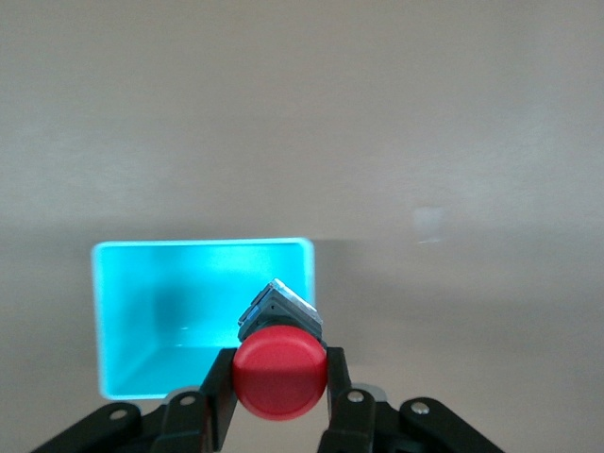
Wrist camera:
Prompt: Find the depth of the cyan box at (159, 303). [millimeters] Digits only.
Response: 323

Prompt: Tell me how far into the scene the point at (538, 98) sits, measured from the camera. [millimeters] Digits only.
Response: 307

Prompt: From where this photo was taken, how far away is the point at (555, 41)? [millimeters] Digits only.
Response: 303

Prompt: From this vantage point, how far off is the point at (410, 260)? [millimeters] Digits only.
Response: 319

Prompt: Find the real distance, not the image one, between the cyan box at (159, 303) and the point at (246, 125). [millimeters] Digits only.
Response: 173

